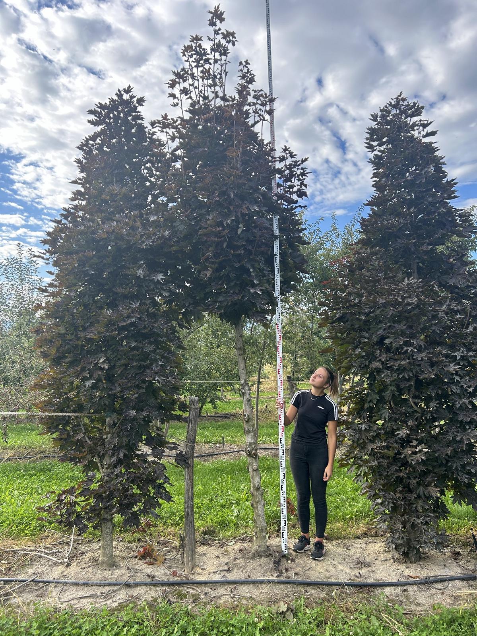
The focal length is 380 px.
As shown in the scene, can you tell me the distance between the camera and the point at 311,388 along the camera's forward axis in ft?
12.5

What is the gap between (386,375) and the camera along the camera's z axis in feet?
11.9

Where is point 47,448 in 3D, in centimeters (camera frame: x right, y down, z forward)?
(-503, 346, 1002)

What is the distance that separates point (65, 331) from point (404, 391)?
3288 millimetres

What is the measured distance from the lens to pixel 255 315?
381cm

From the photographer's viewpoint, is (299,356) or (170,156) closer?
(170,156)

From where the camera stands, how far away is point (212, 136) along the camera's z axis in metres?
3.81

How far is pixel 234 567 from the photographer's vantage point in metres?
3.62

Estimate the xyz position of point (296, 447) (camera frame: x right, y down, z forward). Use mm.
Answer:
(572, 1284, 3756)

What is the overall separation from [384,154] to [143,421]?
13.0 feet

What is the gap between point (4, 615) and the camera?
116 inches

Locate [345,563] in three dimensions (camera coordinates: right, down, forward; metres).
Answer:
(1.05, 2.41, 3.72)

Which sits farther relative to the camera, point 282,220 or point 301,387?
point 301,387

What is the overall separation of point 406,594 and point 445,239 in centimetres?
342

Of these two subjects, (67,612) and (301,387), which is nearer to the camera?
(67,612)

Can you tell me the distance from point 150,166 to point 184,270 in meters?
1.20

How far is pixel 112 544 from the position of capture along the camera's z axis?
3.74m

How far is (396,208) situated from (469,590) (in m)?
3.66

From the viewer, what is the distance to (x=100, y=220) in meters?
3.65

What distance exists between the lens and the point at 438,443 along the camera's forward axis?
3578mm

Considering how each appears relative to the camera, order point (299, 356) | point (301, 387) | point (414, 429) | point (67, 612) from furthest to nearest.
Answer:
1. point (301, 387)
2. point (299, 356)
3. point (414, 429)
4. point (67, 612)

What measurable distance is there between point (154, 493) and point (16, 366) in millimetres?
9000

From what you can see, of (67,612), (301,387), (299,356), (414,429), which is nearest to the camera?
(67,612)
